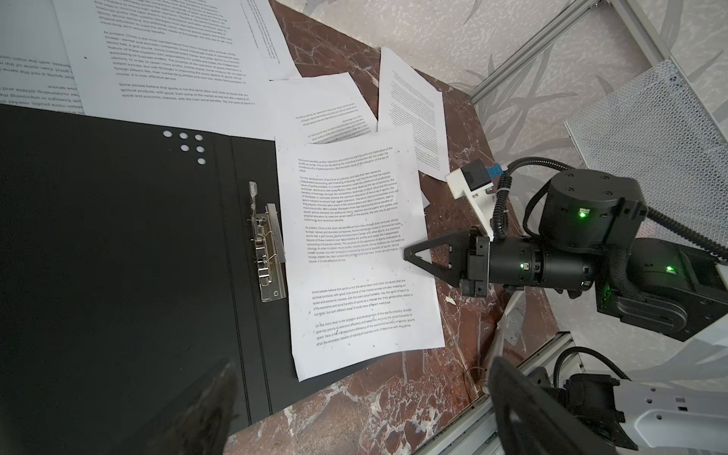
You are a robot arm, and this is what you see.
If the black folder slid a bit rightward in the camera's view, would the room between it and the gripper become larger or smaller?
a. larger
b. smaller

b

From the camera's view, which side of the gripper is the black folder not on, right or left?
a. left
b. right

b

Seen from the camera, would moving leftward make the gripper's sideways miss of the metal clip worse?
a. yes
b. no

b

